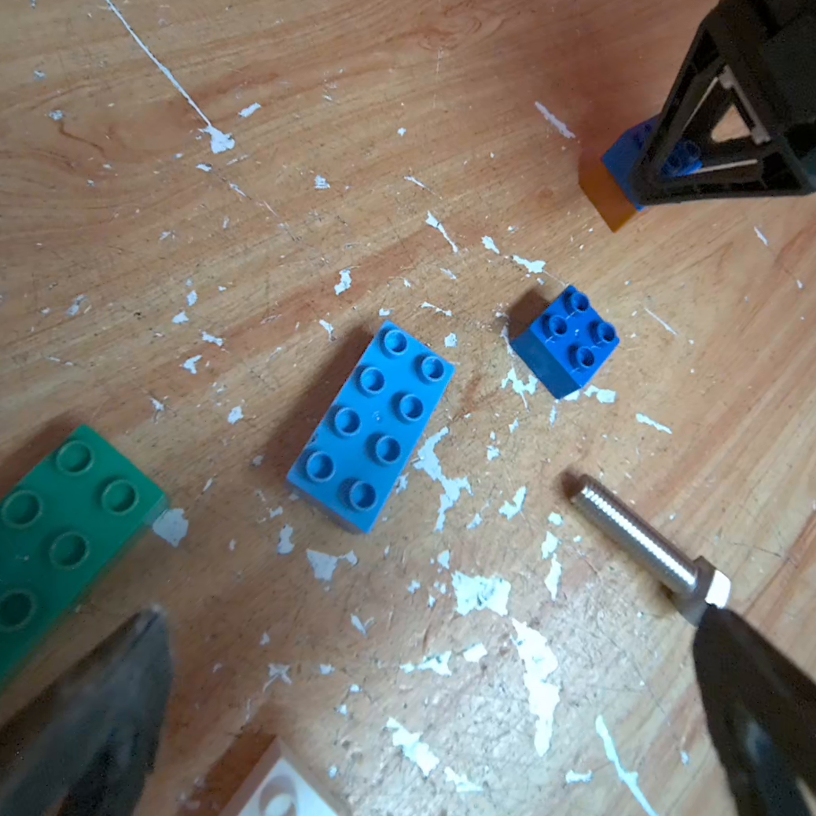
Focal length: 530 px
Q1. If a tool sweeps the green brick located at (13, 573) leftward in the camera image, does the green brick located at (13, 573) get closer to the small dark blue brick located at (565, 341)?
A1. no

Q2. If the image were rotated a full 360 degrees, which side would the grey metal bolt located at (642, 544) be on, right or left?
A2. right

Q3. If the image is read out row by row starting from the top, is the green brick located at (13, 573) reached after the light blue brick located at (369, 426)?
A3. yes

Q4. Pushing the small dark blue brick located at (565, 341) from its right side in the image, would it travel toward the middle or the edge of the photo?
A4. the middle

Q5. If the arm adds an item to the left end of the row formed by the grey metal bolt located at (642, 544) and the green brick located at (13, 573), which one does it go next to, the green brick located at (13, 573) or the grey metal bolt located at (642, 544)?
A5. the green brick

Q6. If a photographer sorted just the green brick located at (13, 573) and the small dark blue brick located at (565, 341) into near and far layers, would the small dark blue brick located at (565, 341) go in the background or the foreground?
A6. the background

